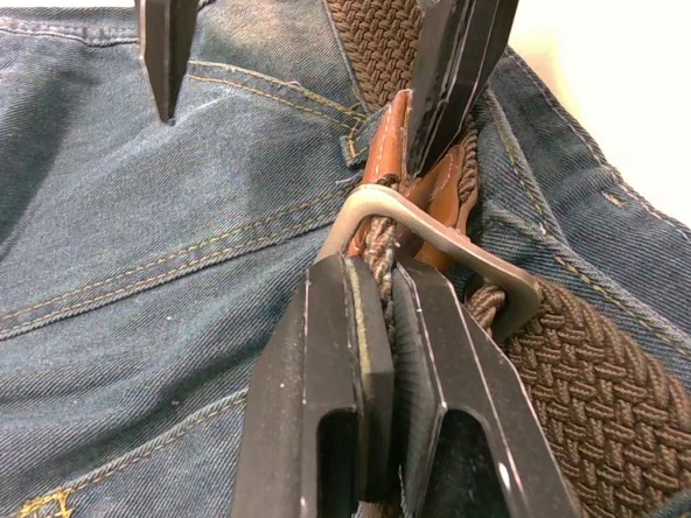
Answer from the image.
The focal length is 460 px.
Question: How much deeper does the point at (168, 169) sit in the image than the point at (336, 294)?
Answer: about 4.4 inches

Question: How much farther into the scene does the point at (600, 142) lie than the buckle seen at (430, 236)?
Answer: about 2.6 inches

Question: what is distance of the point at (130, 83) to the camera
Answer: about 8.7 inches

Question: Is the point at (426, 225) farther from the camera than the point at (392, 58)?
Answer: no

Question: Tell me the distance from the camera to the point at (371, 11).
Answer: about 6.8 inches

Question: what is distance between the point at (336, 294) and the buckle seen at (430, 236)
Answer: about 1.1 inches

